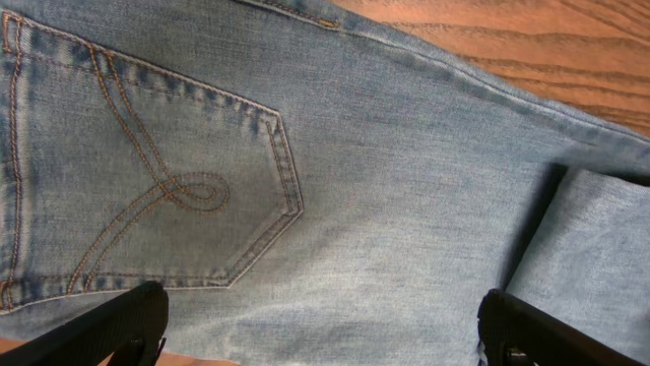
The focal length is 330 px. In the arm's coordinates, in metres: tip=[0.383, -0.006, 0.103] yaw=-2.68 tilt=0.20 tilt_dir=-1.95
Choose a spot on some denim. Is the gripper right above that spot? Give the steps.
Denim: at (267, 158)
Where the gripper would land: (298, 181)
Gap right in the image ~ -0.017 m
Gap up in the image ~ 0.015 m
Image right, in the arm's axes = (cos(yaw), sin(yaw)) = (cos(-2.68), sin(-2.68)) = (-0.895, -0.445)
Image up, in the arm's axes = (-sin(yaw), cos(yaw)) = (0.445, -0.895)
Move = gap right * image right + gap up * image up = -0.017 * (-0.895, -0.445) + 0.015 * (0.445, -0.895) = (0.022, -0.006) m
New position = tip + move = (0.383, -0.006) + (0.022, -0.006) = (0.405, -0.012) m
Distance to move = sqrt(0.022**2 + (-0.006)**2) = 0.023 m
Lined up (within 0.02 m)? 0.023 >= 0.02, so no
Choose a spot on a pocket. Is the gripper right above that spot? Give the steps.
Pocket: at (152, 191)
Where the gripper would land: (298, 181)
Gap right in the image ~ -0.084 m
Gap up in the image ~ -0.003 m
Image right, in the arm's axes = (cos(yaw), sin(yaw)) = (cos(-2.68), sin(-2.68)) = (-0.895, -0.445)
Image up, in the arm's axes = (-sin(yaw), cos(yaw)) = (0.445, -0.895)
Move = gap right * image right + gap up * image up = -0.084 * (-0.895, -0.445) + (-0.003) * (0.445, -0.895) = (0.074, 0.040) m
New position = tip + move = (0.383, -0.006) + (0.074, 0.040) = (0.457, 0.034) m
Distance to move = sqrt(0.074**2 + 0.040**2) = 0.084 m
Lined up (within 0.02 m)? 0.084 >= 0.02, so no
